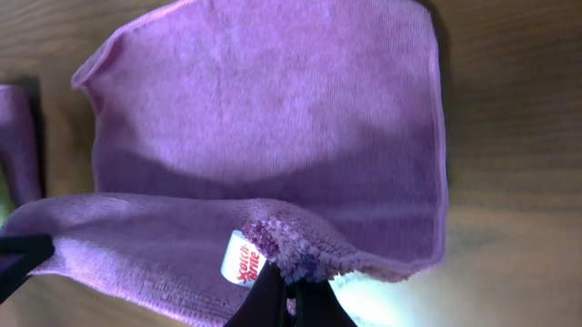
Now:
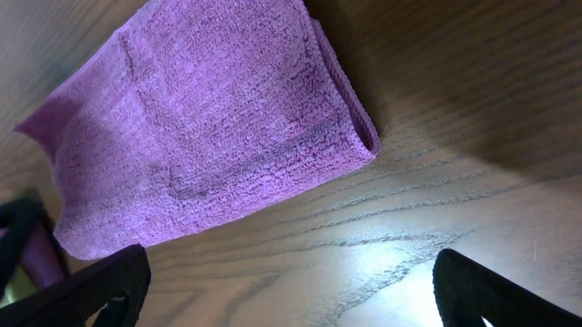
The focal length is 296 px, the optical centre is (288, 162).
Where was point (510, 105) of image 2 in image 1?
[574, 137]
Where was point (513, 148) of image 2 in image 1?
[562, 174]
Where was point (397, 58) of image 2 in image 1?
[487, 65]
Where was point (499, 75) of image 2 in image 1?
[575, 108]
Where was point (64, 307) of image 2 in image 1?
on the gripper
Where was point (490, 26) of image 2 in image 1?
out of view
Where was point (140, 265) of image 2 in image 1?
on the gripper
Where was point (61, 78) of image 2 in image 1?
out of view
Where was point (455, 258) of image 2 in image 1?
on the gripper
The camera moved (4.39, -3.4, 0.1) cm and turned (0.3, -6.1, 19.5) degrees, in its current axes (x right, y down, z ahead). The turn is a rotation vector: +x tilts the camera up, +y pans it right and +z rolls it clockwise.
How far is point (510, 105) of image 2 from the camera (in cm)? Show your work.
Match in image 1: (574, 137)
Lens distortion: small
Corrected for the turn = (574, 137) rotated by (-0.3, 6.1, -19.5) degrees = (612, 25)
Parallax in x = 612 - 510 = 102 px
Pixels from centre = 612 - 288 = 324 px
Depth = (focal length * move right - pixels from centre * move ahead) / parallax = (296 * 4.39 - 324 * 0.1) / 102 = (1299.44 - 32.4) / 102 = 1267.04 / 102 = 12.4 cm
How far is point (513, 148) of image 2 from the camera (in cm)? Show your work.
Match in image 1: (562, 174)
Lens distortion: small
Corrected for the turn = (562, 174) rotated by (-0.3, 6.1, -19.5) degrees = (613, 69)
Parallax in x = 613 - 513 = 100 px
Pixels from centre = 613 - 288 = 325 px
Depth = (focal length * move right - pixels from centre * move ahead) / parallax = (296 * 4.39 - 325 * 0.1) / 100 = (1299.44 - 32.5) / 100 = 1266.94 / 100 = 12.7 cm
